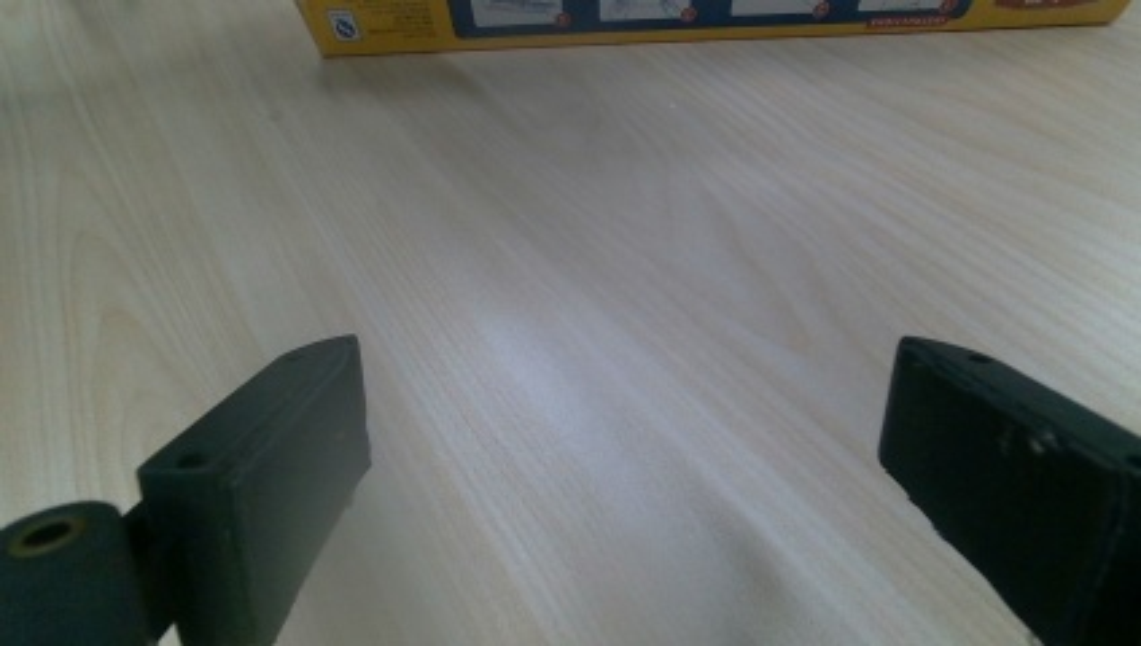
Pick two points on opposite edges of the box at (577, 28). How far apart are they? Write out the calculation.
Actual size ≈ 28.6 cm
Endpoints: (310, 28), (994, 28)
Apparent size = 994 - 310 = 684 px
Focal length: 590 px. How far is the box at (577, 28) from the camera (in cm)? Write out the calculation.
Distance from the camera = focal length × actual size / apparent size = 590 × 28.6 / 684 = 24.7 cm
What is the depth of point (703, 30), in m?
0.24
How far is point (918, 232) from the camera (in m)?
0.19
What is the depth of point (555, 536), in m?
0.14
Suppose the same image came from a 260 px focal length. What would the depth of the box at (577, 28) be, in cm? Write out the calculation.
Distance from the camera = focal length × actual size / apparent size = 260 × 28.6 / 684 = 10.9 cm
